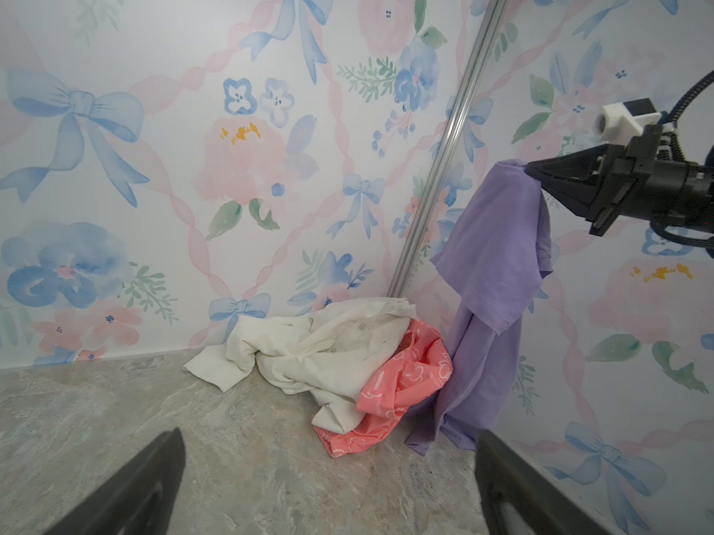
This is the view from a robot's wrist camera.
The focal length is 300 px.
Q: Can you tell me the distance from the gripper's fingers to the coral-pink printed cloth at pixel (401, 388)? Answer in cm. Reply in plain English.
A: Measured at the fingertips, my distance to the coral-pink printed cloth is 41.2 centimeters.
